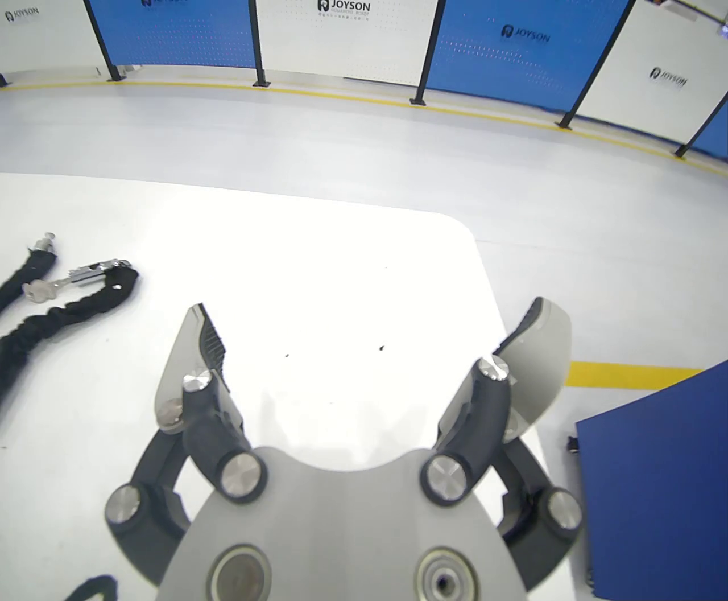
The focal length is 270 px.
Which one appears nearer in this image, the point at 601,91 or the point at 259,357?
the point at 259,357

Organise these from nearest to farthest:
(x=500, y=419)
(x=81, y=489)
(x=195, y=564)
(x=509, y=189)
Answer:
(x=195, y=564)
(x=500, y=419)
(x=81, y=489)
(x=509, y=189)

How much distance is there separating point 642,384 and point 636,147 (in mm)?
2860

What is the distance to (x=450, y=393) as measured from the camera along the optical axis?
0.812 ft

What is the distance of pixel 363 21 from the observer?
2.047 m

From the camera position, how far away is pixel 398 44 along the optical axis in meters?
2.141

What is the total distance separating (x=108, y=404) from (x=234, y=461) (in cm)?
24.1

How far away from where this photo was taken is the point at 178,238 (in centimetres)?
34.2

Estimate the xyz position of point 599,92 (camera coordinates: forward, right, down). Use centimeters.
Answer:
(222.1, 229.5, -184.2)

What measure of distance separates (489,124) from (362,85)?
1191mm

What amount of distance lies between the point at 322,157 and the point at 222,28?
1.652 m

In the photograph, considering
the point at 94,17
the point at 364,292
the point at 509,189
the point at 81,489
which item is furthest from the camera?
the point at 94,17

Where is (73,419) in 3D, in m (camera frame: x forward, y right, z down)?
(0.210, -0.221, 0.100)

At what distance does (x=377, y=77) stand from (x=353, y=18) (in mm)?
459

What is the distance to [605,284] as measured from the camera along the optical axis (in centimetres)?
125.0

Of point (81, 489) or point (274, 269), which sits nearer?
point (81, 489)

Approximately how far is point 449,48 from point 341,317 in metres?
2.877

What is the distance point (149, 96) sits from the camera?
224.1 cm

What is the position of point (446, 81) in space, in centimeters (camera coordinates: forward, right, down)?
(231.5, 86.5, -188.5)

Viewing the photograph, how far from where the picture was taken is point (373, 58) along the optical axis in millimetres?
2246

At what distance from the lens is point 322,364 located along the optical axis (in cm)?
25.7

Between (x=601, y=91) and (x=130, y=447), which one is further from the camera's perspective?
(x=601, y=91)

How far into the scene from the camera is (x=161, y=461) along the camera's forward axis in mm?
77
